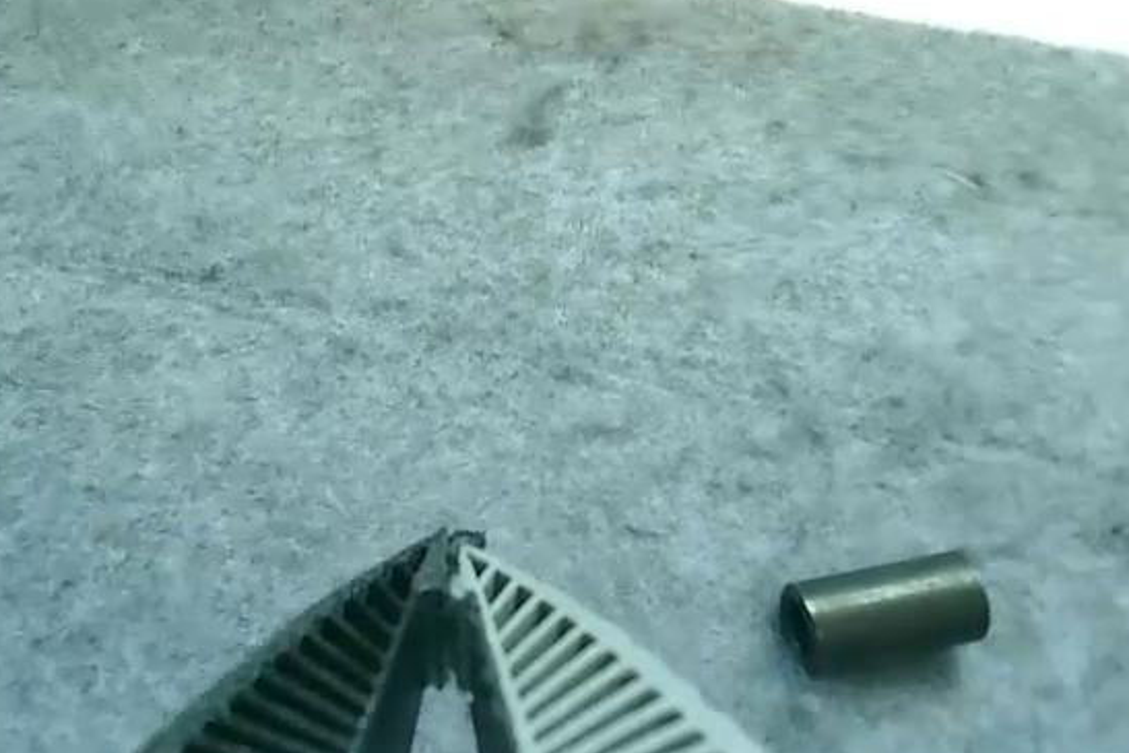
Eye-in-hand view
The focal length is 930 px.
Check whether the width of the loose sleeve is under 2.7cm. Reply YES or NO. YES
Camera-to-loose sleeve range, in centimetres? approx. 17.3cm
